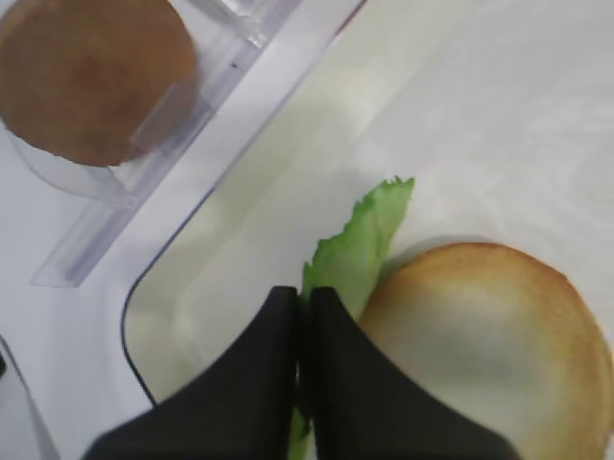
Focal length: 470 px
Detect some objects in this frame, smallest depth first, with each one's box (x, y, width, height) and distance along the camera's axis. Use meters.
- clear plastic container: [124, 0, 490, 401]; 0.190 m
- brown burger patty: [0, 0, 198, 166]; 0.213 m
- clear plastic container: [5, 0, 296, 288]; 0.265 m

